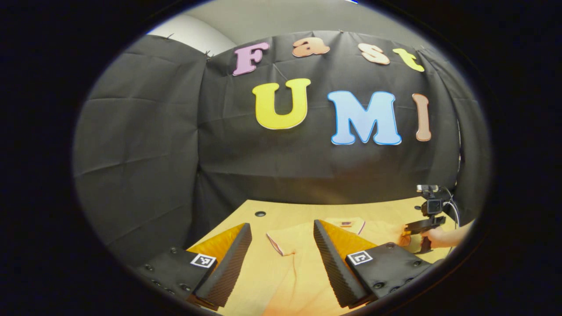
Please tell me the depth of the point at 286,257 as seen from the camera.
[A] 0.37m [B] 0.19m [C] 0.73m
A
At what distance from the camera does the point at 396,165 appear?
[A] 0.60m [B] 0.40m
A
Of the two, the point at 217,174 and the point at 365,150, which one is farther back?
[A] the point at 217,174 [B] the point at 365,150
A
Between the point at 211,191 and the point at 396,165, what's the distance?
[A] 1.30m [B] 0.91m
A
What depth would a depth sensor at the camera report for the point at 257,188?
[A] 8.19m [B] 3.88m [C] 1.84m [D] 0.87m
D
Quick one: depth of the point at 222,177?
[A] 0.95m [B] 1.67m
A
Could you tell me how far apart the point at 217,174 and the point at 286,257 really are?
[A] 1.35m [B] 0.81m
B
